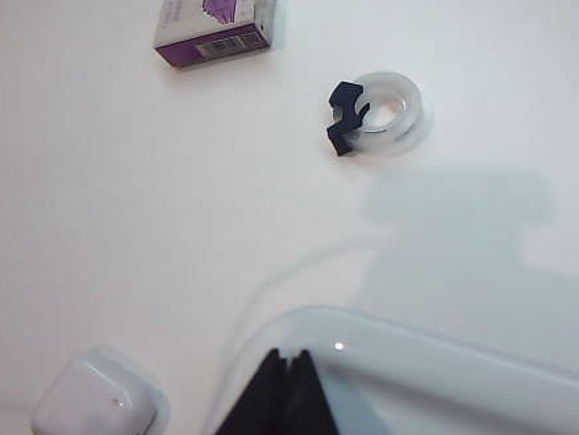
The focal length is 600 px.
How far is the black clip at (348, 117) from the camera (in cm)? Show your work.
True span ~ 4.0 cm
Edges: (345, 154), (351, 83)
Apparent span = sqrt((351 - 345)**2 + (154 - 83)**2) = 71 px
Distance = focal length * true span / apparent span = 600 * 4.0 / 71 = 33.8 cm
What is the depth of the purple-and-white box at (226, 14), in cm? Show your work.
True span ~ 8.2 cm
Edges: (156, 31), (274, 4)
Apparent span = sqrt((274 - 156)**2 + (31 - 4)**2) = 121 px
Distance = focal length * true span / apparent span = 600 * 8.2 / 121 = 40.7 cm
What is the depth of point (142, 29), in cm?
46.3
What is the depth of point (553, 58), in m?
0.320
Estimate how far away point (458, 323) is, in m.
0.258
